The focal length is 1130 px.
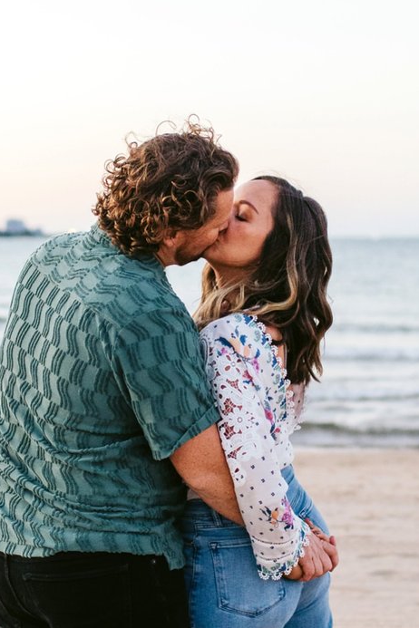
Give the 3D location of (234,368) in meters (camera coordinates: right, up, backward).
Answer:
(0.05, -0.11, -2.28)

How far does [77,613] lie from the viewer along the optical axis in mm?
2211

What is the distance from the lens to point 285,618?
248 cm

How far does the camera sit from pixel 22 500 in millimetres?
2300

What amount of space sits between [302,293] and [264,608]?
0.69m

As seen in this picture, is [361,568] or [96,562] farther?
[361,568]

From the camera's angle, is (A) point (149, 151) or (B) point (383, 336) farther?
(B) point (383, 336)

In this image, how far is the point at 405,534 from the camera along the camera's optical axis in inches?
289

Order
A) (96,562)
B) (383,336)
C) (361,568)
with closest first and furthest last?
(96,562), (361,568), (383,336)

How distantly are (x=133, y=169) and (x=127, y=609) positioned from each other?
0.86m

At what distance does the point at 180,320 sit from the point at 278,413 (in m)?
0.37

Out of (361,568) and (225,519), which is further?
(361,568)

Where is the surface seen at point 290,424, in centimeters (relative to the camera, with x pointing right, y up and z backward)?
(18, -25, -250)

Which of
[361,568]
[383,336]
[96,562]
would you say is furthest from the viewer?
[383,336]

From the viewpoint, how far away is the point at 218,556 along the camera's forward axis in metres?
2.38

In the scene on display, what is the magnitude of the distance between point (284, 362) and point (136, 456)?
42cm

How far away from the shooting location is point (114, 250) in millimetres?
2266

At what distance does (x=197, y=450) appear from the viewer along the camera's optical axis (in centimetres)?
221

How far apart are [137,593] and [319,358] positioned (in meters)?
0.69

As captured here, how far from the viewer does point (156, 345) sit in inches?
84.5

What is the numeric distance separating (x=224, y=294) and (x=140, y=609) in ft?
2.34

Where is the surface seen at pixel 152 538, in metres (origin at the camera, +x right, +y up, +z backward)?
(-0.11, -0.45, -2.24)

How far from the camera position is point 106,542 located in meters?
2.19
